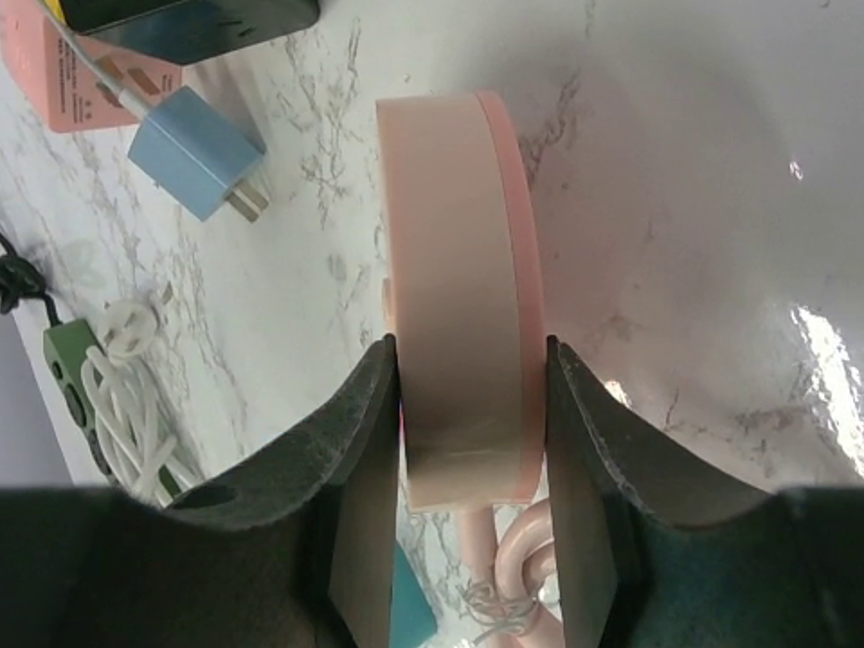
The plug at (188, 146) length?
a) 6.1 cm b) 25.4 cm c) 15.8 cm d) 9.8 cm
a
